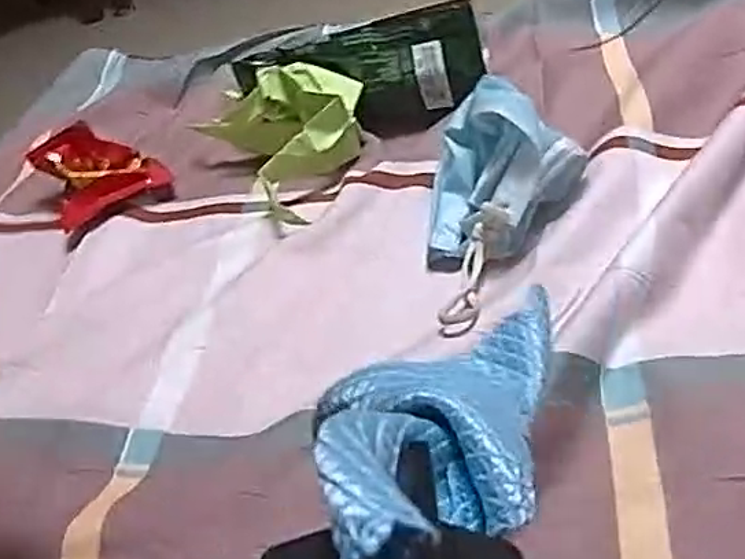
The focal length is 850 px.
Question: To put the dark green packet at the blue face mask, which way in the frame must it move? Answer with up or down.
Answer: Down.

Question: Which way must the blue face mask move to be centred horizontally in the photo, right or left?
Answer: Left.

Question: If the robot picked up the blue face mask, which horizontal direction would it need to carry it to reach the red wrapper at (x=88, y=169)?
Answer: Left.

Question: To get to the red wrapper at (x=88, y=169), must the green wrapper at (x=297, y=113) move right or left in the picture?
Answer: Left.

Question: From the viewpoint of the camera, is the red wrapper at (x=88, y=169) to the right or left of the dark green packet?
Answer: Left.

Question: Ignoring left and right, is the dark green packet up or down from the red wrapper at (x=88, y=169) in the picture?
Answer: Up.

